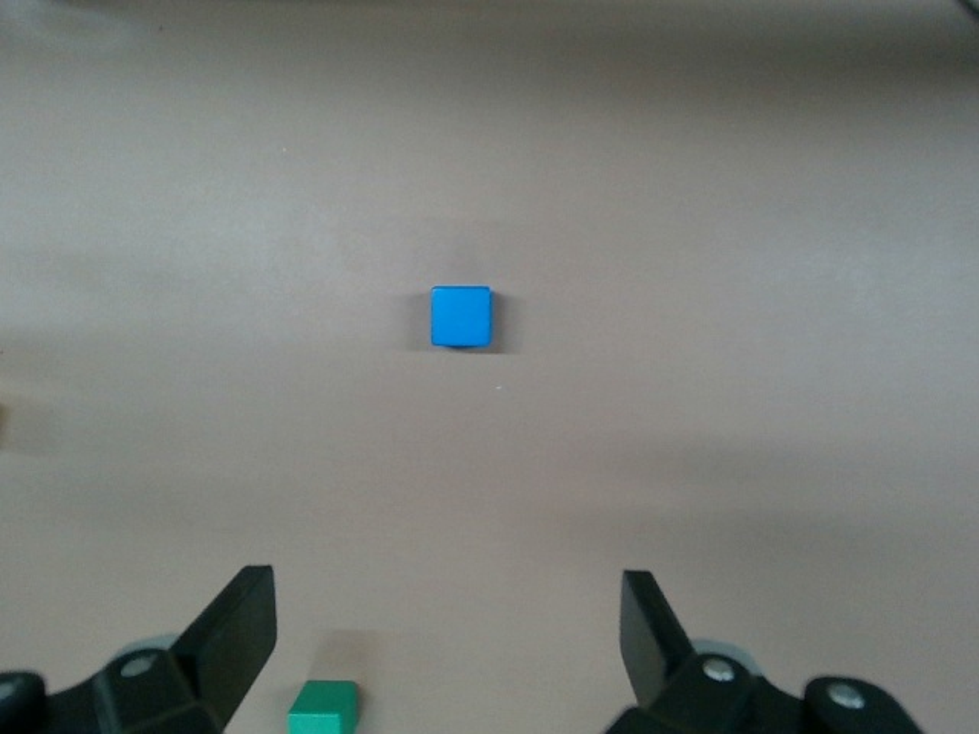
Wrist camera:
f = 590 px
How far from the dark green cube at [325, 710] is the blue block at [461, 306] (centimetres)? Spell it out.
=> Thirty-nine centimetres
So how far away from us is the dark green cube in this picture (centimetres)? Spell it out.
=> Fifty-three centimetres
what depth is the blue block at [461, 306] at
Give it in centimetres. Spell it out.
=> Forty-nine centimetres
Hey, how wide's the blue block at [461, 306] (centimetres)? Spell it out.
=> Five centimetres
